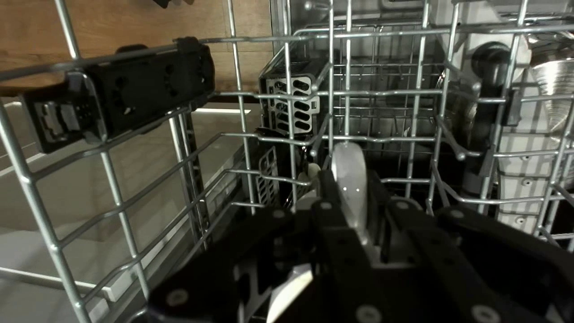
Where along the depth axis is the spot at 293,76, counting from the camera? Roughly 48.7 cm.
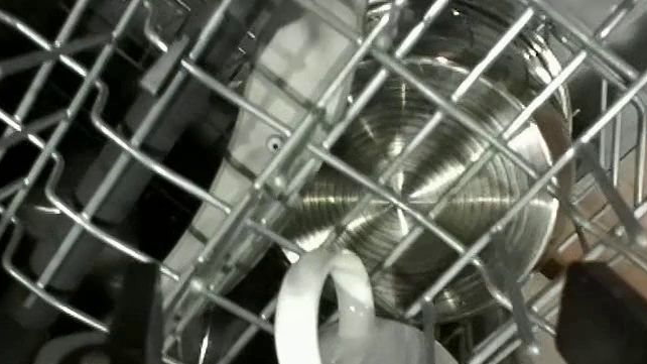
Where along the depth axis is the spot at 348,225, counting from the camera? Roughly 32.0 cm.
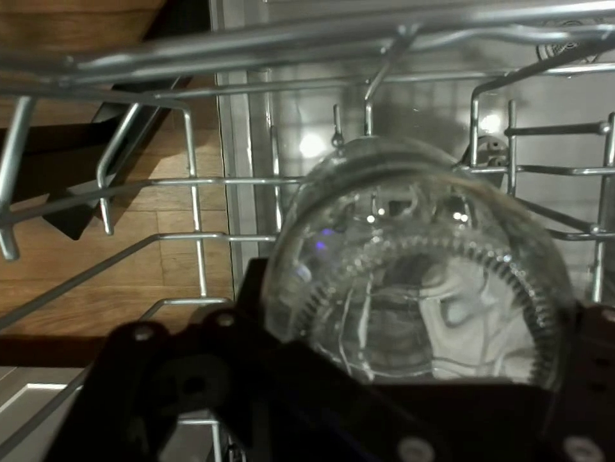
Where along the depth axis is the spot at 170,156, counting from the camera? Roughly 89.1 cm.
